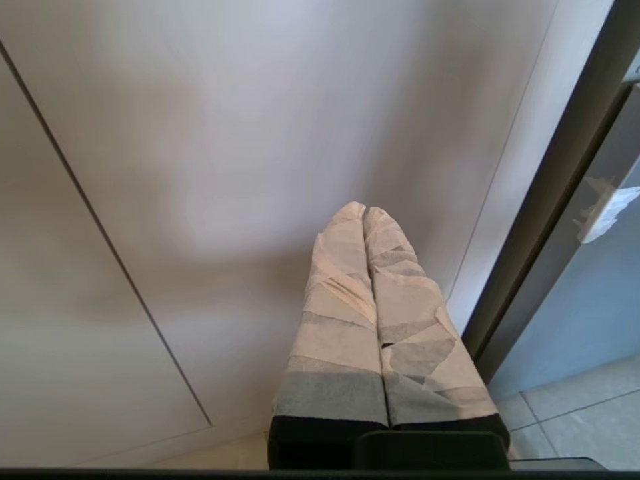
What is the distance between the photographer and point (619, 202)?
0.52m

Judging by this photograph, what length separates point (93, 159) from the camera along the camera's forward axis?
37.6 centimetres

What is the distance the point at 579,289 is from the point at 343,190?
0.44m

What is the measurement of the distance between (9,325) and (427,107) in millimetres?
515

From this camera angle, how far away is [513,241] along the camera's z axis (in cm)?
70.5

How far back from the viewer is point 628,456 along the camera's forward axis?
3.129 ft

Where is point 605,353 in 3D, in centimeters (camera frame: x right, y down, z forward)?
(66.2, 26.3, 99.8)

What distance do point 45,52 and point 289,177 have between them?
0.749 ft

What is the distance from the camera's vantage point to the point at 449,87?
0.43 m

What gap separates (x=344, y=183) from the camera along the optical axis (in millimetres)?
487

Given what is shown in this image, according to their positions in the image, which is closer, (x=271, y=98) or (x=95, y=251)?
(x=271, y=98)

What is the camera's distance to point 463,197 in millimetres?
570

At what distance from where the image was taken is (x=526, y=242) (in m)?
0.68

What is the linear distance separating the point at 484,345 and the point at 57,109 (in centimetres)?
82.8

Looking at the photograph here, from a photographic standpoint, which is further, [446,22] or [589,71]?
[589,71]

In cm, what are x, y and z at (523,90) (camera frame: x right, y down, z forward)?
(21.6, -16.0, 46.5)

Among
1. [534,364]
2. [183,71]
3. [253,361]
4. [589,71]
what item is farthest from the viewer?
[534,364]

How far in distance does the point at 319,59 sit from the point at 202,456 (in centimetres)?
87.1

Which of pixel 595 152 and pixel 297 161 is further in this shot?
pixel 595 152

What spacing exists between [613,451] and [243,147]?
3.519 ft

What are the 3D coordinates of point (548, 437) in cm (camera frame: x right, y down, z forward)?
(52.0, 45.2, 97.9)

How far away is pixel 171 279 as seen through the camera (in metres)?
0.51

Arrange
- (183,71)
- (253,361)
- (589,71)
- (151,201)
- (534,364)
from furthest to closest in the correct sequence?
(534,364), (253,361), (589,71), (151,201), (183,71)
